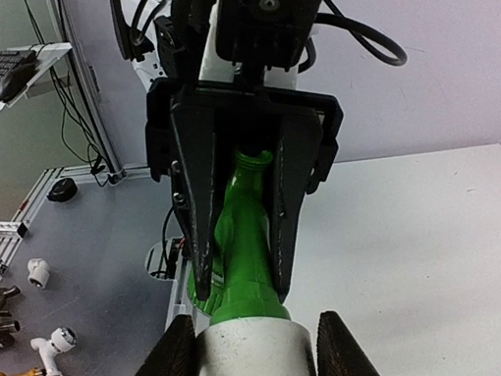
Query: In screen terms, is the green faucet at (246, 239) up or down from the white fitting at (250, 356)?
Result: up
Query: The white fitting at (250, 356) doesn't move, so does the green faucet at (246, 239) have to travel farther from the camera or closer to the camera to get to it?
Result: closer
